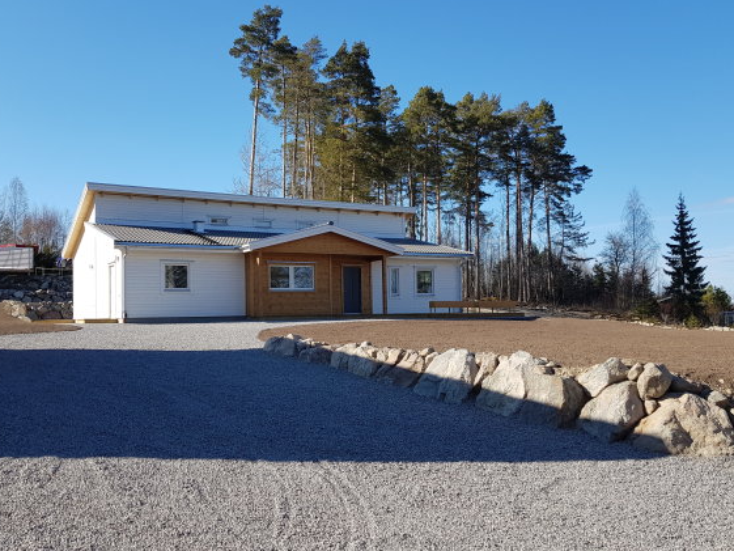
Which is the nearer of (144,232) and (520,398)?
(520,398)

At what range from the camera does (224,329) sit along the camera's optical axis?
616 inches

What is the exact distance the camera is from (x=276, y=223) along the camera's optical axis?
26050 millimetres

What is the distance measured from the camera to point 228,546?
299cm

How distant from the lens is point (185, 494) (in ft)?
12.1

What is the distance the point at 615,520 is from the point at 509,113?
1572 inches

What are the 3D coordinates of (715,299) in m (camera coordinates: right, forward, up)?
(19.33, 35.12, -1.34)

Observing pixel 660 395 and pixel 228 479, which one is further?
pixel 660 395

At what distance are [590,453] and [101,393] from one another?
510 centimetres

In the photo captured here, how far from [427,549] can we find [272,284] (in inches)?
760

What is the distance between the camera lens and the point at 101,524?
3.17 metres

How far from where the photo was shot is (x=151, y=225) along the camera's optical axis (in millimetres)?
23133

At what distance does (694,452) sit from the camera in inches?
199

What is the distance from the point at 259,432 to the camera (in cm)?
527

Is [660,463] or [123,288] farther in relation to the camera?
[123,288]

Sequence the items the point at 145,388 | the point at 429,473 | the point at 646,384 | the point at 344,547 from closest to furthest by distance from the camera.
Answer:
the point at 344,547, the point at 429,473, the point at 646,384, the point at 145,388

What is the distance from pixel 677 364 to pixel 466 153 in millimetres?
33027

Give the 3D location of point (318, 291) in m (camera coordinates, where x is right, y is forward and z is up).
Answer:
(-1.80, 22.57, -0.58)

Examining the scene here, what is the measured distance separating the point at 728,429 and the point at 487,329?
917cm

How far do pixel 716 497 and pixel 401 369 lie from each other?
4.06 meters

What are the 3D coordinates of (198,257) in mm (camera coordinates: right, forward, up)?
(-5963, 21320, 648)

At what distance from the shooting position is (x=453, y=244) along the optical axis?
5467 centimetres

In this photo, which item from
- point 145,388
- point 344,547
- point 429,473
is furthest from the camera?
point 145,388
